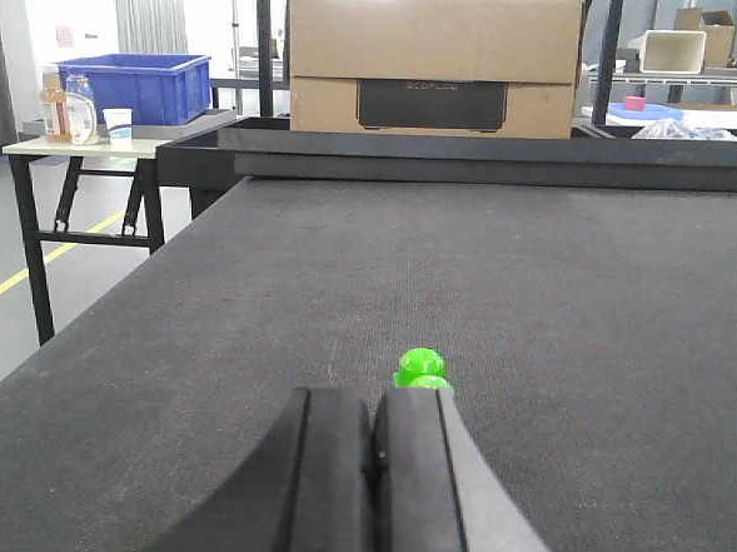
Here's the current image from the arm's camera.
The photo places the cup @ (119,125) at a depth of 1499 mm.
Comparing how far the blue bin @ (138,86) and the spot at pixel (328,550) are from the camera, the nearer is the spot at pixel (328,550).
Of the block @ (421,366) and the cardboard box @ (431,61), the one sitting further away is the cardboard box.
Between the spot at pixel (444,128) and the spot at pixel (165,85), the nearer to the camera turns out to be the spot at pixel (444,128).
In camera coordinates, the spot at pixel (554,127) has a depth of 999 mm.
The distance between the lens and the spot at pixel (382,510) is 82 mm.
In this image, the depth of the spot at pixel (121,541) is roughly 303 mm.
